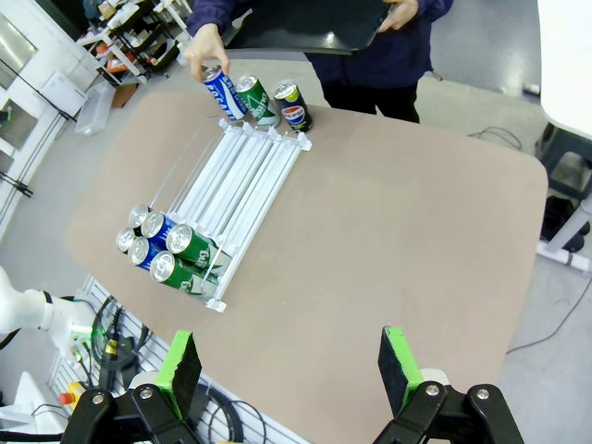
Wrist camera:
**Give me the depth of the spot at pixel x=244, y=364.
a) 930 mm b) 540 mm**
b) 540 mm

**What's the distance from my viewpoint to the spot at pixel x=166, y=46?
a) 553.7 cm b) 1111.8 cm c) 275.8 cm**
c) 275.8 cm

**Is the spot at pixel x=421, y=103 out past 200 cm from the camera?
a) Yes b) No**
b) No

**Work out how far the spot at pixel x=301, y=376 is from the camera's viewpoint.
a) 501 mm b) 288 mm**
a) 501 mm

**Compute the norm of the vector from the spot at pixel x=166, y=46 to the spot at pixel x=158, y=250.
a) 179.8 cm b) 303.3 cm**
b) 303.3 cm

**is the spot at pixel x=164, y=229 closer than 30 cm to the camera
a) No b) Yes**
a) No

